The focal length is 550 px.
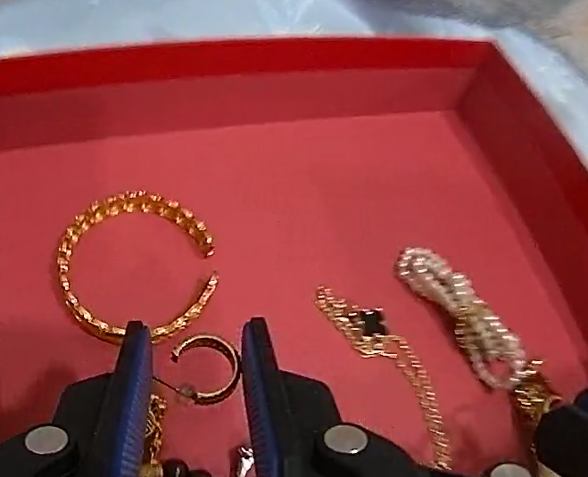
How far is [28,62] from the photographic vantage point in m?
0.175

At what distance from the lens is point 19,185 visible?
19.7cm

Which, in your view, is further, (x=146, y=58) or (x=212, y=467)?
(x=146, y=58)

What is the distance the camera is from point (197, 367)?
0.585 feet

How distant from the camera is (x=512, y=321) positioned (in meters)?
0.223

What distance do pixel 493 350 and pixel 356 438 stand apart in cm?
13.6

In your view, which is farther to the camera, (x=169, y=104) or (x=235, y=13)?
(x=235, y=13)

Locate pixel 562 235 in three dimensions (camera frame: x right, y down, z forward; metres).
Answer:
(0.126, 0.001, 0.234)

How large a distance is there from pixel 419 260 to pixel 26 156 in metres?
0.167

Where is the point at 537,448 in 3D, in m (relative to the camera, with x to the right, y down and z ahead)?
(0.072, 0.061, 0.140)

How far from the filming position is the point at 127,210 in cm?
20.4

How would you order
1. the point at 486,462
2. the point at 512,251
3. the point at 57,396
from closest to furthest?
the point at 57,396 → the point at 486,462 → the point at 512,251

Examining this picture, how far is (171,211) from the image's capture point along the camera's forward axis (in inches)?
8.06

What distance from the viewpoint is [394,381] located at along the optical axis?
19.4 cm

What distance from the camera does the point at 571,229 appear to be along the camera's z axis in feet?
0.752

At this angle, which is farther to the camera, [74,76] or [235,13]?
[235,13]

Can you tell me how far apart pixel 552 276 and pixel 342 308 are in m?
0.112

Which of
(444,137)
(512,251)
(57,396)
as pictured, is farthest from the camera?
(444,137)

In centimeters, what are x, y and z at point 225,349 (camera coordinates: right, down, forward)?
(-2.3, 3.8, 18.3)

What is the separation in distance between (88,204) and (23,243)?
0.099 ft

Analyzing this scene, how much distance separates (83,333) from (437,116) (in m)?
0.207

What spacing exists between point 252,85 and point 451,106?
0.120 m

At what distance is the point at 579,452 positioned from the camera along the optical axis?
12.8cm
